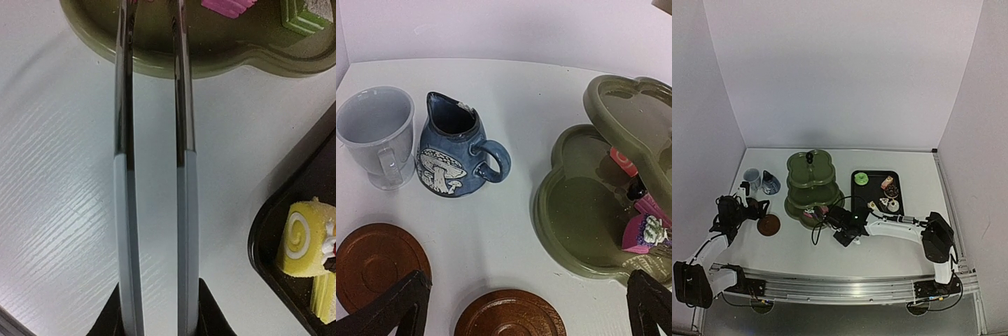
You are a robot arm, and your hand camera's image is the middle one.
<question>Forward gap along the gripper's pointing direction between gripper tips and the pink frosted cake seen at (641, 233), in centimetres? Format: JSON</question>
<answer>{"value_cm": 13.3}</answer>
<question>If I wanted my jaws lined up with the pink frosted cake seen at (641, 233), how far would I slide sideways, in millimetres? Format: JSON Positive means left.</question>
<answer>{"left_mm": -133}</answer>
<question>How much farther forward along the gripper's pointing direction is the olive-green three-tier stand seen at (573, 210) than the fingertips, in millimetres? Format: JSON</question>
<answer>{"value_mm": 180}</answer>
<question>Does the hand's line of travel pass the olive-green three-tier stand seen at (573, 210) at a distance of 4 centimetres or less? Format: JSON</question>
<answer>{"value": false}</answer>
